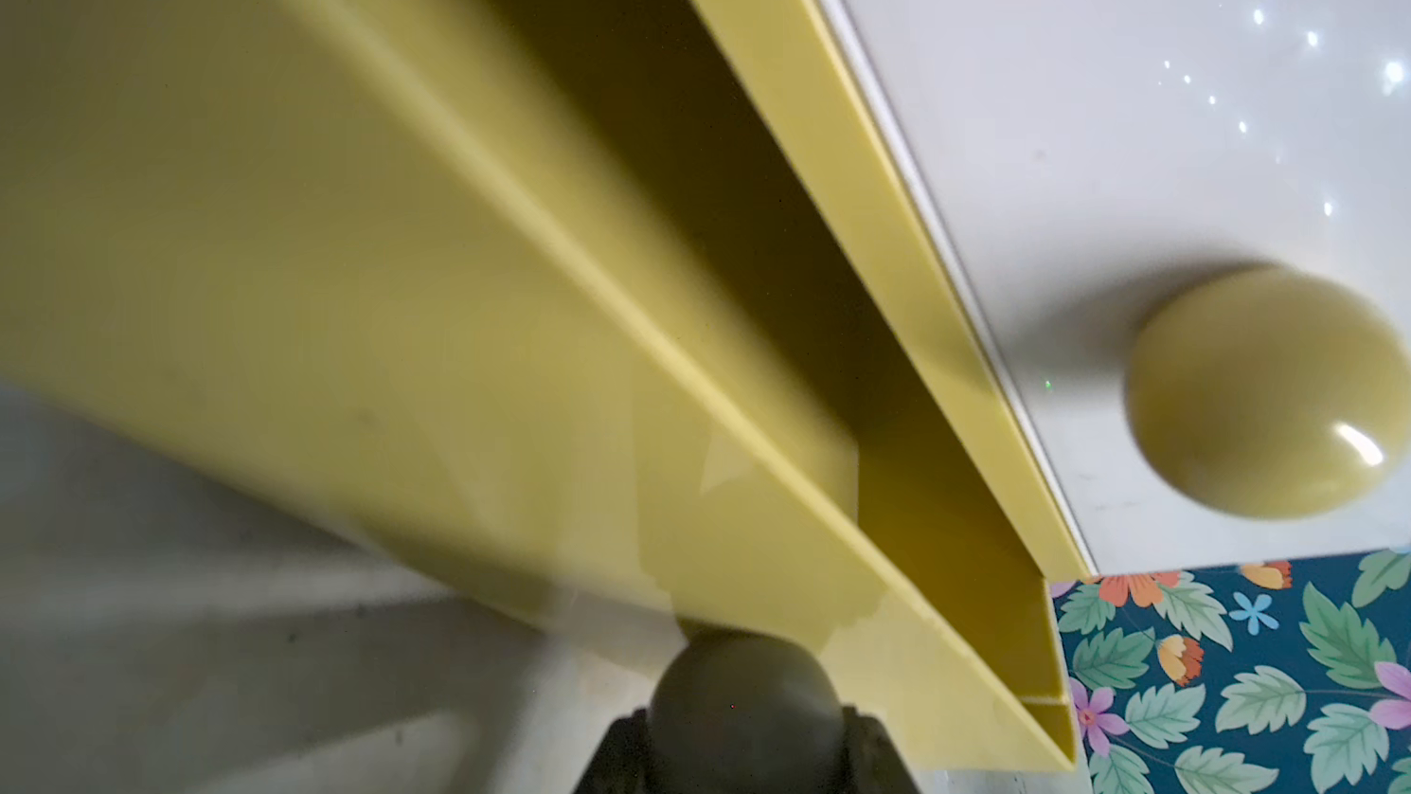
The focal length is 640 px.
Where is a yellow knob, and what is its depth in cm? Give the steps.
Pixel: (1272, 389)
Endpoints: (1223, 275), (1318, 513)
Size in pixels = √((1318 − 1223)² + (513 − 275)²) = 256 px
Actual size ≈ 2.8 cm
Distance from the camera = focal length × actual size / size in pixels = 640 × 2.8 / 256 = 7.0 cm
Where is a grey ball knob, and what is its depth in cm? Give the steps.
Pixel: (748, 721)
Endpoints: (651, 751), (843, 751)
Size in pixels = 843 − 651 = 192 px
Actual size ≈ 2.5 cm
Distance from the camera = focal length × actual size / size in pixels = 640 × 2.5 / 192 = 8.3 cm
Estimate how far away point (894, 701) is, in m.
0.118
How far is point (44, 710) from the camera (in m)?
0.061
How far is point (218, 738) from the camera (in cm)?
7.1
